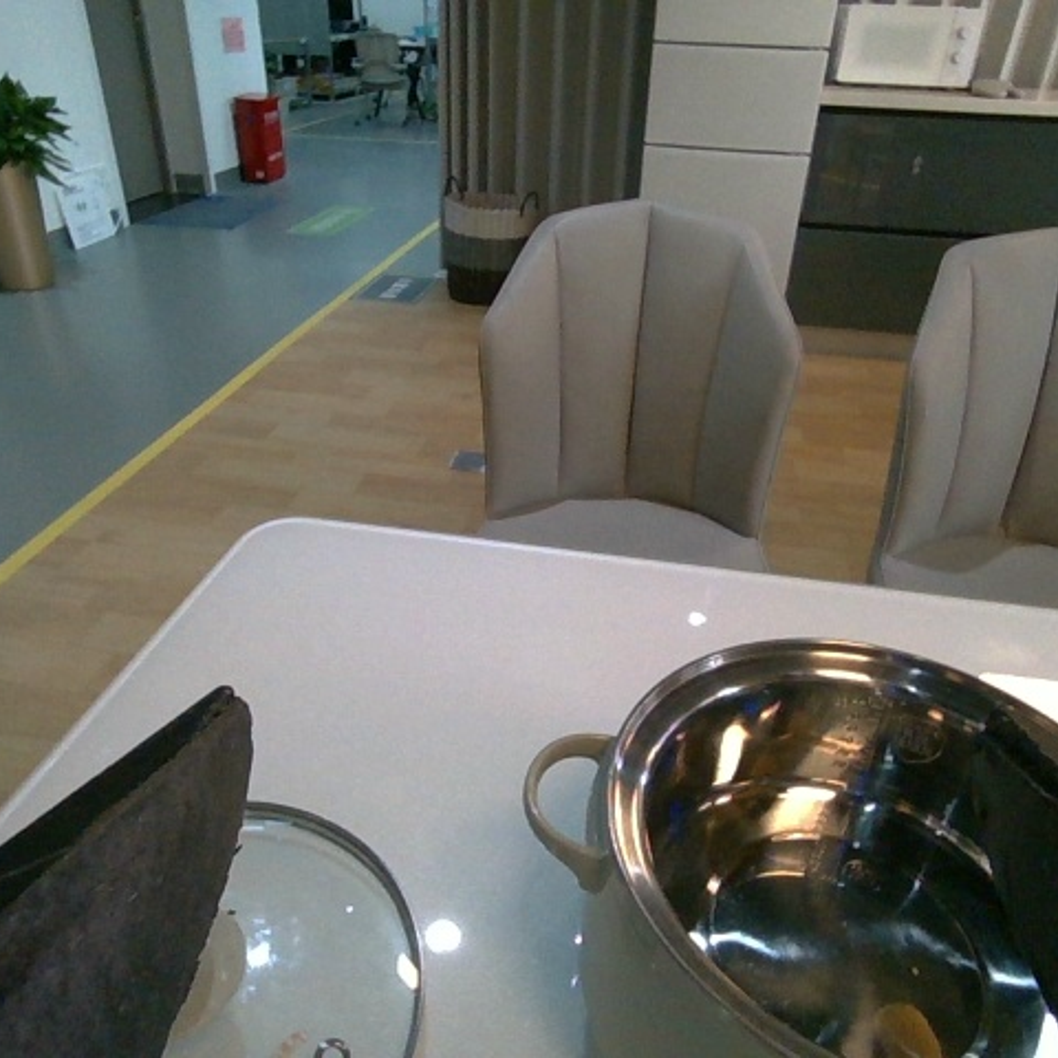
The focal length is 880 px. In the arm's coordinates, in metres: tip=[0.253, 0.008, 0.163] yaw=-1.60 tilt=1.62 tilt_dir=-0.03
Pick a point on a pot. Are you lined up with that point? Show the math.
Pot: pixel (644, 761)
Spot straight below the gripper: below the image
Gap right in the image ≈ 0.051 m
Gap up in the image ≈ 0.230 m
Image right, in the arm's axes = (cos(yaw), sin(yaw)) = (cos(-1.60), sin(-1.60)) = (-0.029, -1.000)
Image up, in the arm's axes = (-sin(yaw), cos(yaw)) = (1.000, -0.029)
Move = gap right × image right + gap up × image up = 0.051 × (-0.029, -1.000) + 0.230 × (1.000, -0.029) = (0.229, -0.058) m
New position = tip + move = (0.253, 0.008) + (0.229, -0.058) = (0.482, -0.050) m
Distance to move = √(0.229² + (-0.058)²) = 0.236 m
Lined up (within 0.02 m)? 0.236 ≥ 0.02, so no
